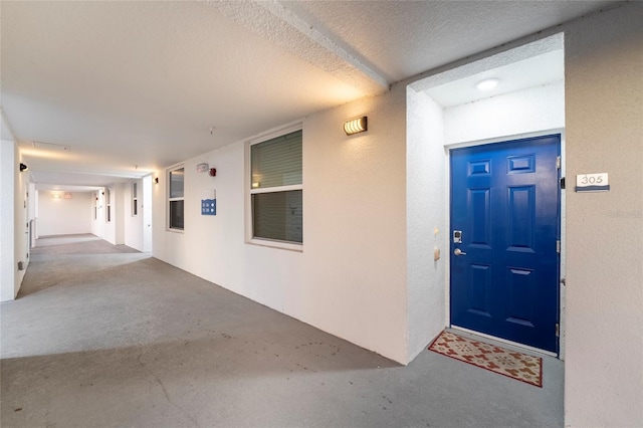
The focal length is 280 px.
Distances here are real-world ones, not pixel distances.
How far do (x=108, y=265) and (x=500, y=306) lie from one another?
7830 mm

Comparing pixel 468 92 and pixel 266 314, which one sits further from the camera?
pixel 266 314

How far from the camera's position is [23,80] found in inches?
87.1

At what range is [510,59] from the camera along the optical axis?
189cm

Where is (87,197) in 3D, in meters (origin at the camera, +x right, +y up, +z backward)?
(-12.44, 0.88, -14.72)

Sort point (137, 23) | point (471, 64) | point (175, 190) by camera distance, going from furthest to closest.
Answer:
point (175, 190)
point (471, 64)
point (137, 23)

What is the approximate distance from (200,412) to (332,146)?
7.93ft

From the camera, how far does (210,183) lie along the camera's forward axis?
4984mm

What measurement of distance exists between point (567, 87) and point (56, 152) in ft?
22.5

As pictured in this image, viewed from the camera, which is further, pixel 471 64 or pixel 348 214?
pixel 348 214

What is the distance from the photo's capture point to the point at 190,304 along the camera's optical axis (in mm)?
3824

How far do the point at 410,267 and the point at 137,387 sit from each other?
2276 mm

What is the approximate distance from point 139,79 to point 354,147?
189cm

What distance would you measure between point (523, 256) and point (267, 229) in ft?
9.81

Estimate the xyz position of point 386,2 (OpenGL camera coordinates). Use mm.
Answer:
(335, 1094, -1430)

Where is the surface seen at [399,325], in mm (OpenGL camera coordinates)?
(663, -945, -2354)

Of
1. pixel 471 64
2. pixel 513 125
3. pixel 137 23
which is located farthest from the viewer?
pixel 513 125

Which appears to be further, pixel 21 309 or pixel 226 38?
pixel 21 309

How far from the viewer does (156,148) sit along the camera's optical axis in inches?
184

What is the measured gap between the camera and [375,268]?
2.50 meters

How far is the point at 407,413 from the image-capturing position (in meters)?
1.77

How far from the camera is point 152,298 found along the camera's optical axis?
4.11 m

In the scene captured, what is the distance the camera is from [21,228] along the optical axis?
4844 mm
